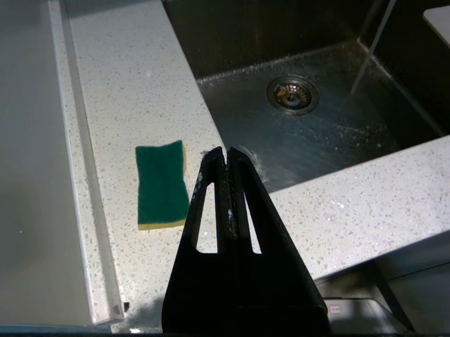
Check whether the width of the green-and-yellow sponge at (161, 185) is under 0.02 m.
no
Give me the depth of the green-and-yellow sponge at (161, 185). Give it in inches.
13.4 in
